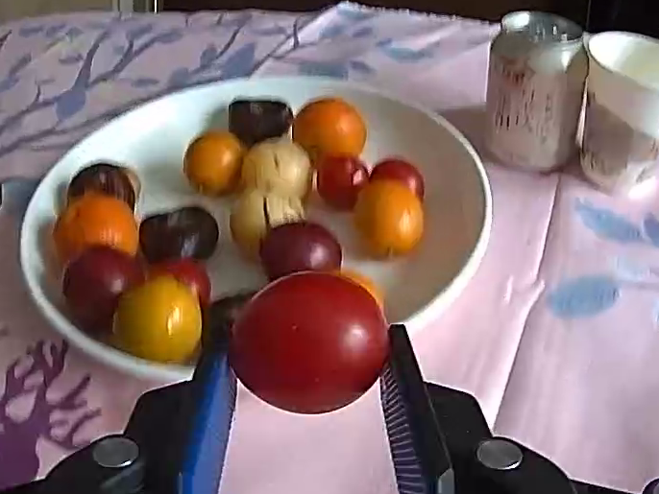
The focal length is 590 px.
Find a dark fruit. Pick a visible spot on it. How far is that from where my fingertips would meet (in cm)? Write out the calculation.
Where the fingertips would meet: at (314, 357), depth: about 12.9 cm
Dark fruit: at (292, 247), depth: about 26.9 cm
Forward = object depth - fingertip depth = 26.9 - 12.9 = 14.0 cm
Right of the fingertips: about -0.9 cm
Down from the fingertips: about -1.2 cm
Total distance = sqrt(forward^2 + right^2 + down^2) = sqrt(14.0^2 + (-0.9)^2 + (-1.2)^2) = 14.1 cm
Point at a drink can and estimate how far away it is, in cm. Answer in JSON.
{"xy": [537, 65], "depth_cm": 32.8}
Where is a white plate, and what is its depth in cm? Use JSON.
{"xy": [148, 139], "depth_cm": 39.4}
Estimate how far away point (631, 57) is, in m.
0.329
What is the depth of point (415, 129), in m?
0.367
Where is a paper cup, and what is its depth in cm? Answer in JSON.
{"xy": [639, 87], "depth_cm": 28.9}
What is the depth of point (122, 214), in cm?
29.2
